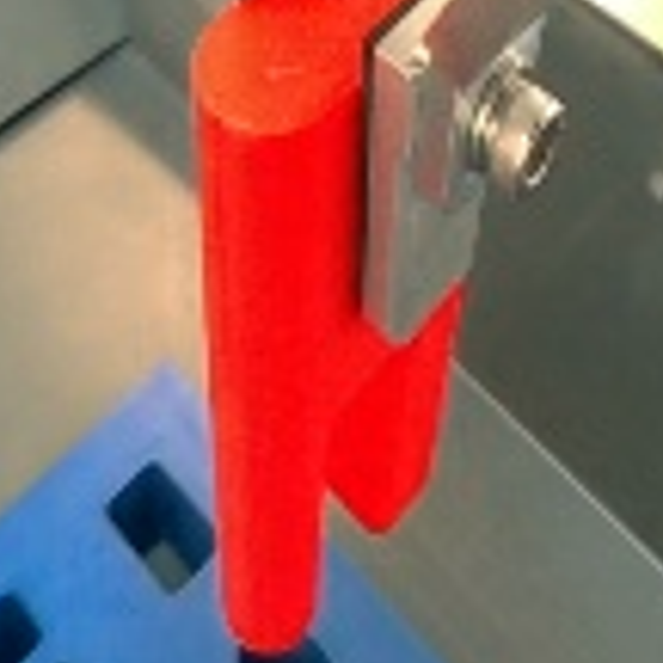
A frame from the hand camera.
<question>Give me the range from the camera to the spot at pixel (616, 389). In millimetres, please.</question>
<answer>438 millimetres</answer>
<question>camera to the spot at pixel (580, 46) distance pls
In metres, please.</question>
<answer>0.401 metres</answer>
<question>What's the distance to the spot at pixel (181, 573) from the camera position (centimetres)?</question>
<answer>41.2 centimetres</answer>
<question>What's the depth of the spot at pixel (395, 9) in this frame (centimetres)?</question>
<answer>12.8 centimetres</answer>
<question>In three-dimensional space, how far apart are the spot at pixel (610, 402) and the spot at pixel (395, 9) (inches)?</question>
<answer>13.4 inches</answer>
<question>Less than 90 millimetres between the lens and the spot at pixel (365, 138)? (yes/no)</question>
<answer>no</answer>
